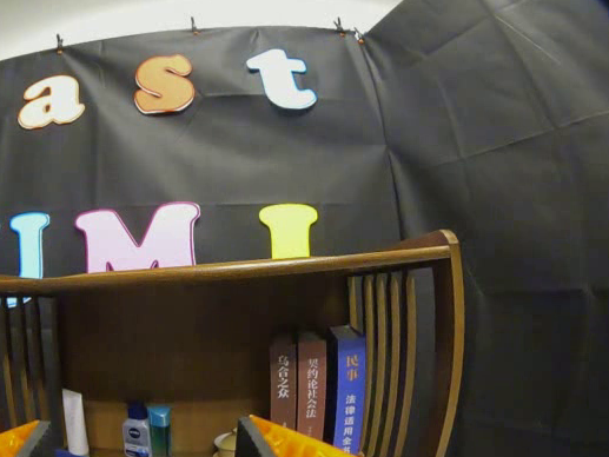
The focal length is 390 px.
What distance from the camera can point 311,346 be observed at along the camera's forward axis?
48.9 centimetres

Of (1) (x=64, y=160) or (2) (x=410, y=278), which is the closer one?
(2) (x=410, y=278)

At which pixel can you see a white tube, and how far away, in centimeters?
(75, 423), 48.0 centimeters

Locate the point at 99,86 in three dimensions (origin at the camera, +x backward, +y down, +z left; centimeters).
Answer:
(-102.0, -53.8, 59.2)

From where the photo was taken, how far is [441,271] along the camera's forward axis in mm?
374

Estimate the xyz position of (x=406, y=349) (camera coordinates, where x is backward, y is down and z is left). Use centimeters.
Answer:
(-44.1, 15.6, -13.5)

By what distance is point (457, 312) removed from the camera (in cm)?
35.0

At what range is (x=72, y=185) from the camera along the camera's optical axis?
908mm

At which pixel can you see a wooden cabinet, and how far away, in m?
(196, 355), 0.616 m

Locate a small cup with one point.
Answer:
(226,449)

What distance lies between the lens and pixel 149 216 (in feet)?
3.06

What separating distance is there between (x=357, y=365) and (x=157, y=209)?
2.297 feet

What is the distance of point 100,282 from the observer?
0.960ft

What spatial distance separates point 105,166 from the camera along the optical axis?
0.94 m

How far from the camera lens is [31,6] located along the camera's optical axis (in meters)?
1.22

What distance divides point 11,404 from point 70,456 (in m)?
0.13

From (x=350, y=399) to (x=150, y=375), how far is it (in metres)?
0.36

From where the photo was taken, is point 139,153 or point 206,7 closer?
point 139,153

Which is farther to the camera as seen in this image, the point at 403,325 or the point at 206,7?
the point at 206,7

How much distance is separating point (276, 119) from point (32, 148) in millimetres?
738
